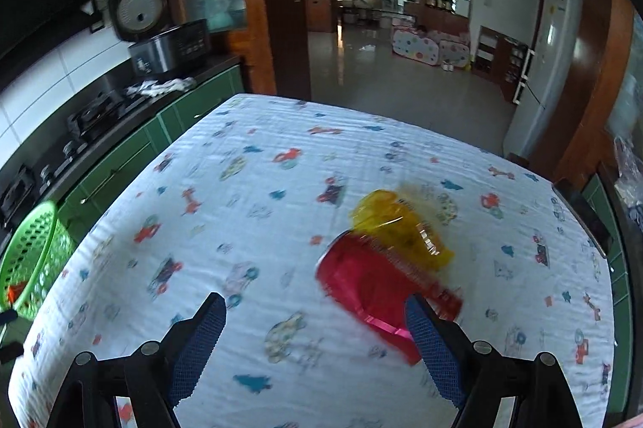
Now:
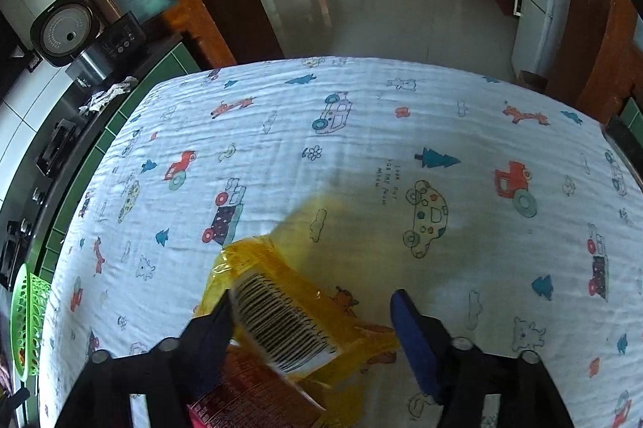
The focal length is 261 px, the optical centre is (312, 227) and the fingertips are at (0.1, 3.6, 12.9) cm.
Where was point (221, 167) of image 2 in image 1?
[326, 164]
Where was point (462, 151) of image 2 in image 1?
[464, 184]
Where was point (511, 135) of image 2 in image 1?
[491, 181]
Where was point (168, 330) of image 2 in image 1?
[286, 252]
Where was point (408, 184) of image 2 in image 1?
[438, 194]
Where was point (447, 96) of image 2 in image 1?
[458, 156]
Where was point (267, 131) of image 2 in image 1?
[356, 152]
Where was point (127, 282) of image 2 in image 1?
[235, 220]
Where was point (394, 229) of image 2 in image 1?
[432, 211]
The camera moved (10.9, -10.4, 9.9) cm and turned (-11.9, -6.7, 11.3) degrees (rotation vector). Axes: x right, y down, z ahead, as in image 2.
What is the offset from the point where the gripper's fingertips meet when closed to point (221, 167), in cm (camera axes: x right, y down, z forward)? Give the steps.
Same point in image 1: (326, 164)
Lens distortion: small
Corrected for the turn = (326, 164) rotated by (11.9, 6.7, -11.3) degrees = (340, 97)
Disparity in x = 340 - 221 = 119 px
Pixels from centre = 340 - 312 = 28 px
Depth = (focal length × move right - pixels from centre × move ahead) / disparity = (261 × 10.9 - 28 × 9.9) / 119 = (2844.9 - 277.2) / 119 = 2567.7 / 119 = 21.6 cm
Right of the camera ≈ -8.0 cm
Down from the camera ≈ -5.2 cm
Offset = (right, down, depth) - fingertips = (-8.0, -5.2, 21.6) - (0.1, 3.6, 12.9) = (-8.1, -8.8, 8.7) cm
Would the fingertips close on that exact spot? no
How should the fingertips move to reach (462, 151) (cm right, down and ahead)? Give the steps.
Same point in image 1: (464, 184)
Lens distortion: too large to triangulate
Estimated depth ≈ 15.6 cm
Right of the camera ≈ 10.6 cm
Down from the camera ≈ -5.3 cm
Offset = (right, down, depth) - fingertips = (10.6, -5.3, 15.6) - (0.1, 3.6, 12.9) = (10.5, -8.9, 2.7) cm
Would the fingertips close on that exact spot? no
